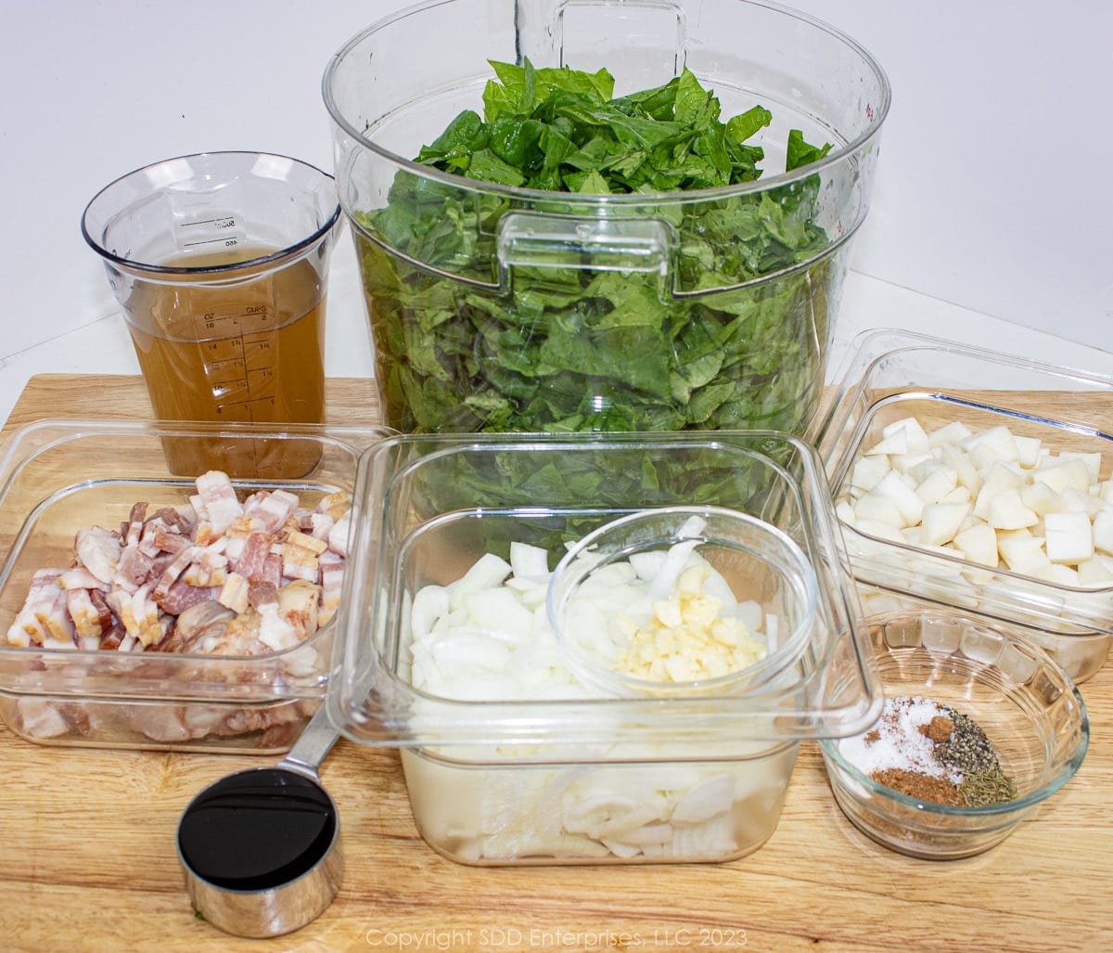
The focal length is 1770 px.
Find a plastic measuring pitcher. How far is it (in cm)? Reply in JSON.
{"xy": [222, 289], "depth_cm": 63.2}
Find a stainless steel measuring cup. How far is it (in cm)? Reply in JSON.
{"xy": [266, 843], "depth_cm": 53.5}
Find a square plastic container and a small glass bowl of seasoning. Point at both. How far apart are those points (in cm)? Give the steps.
Square plastic container: at (523, 686), depth ≈ 53.9 cm
Small glass bowl of seasoning: at (956, 735), depth ≈ 58.9 cm
Offset in the image plane ≈ 14.5 cm
Depth offset = 58.9 − 53.9 = 5.0 cm
Total distance = √(offset in the image plane² + depth offset²) = √(14.5² + 5.0²) = 15.3 cm
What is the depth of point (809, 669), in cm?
53.6
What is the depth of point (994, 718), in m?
0.61
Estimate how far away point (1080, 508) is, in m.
0.63
